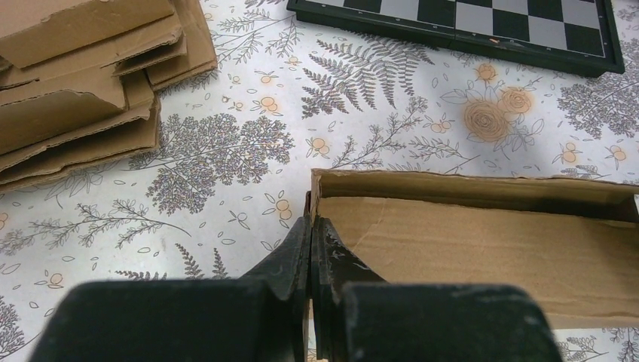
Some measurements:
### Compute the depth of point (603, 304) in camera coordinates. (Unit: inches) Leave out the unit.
5.8

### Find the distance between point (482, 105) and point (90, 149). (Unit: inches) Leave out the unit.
12.6

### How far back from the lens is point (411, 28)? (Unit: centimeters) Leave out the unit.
30.0

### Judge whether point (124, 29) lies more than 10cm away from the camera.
yes

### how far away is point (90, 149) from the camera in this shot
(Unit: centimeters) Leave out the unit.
21.9

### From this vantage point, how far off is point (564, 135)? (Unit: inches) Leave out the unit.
11.4

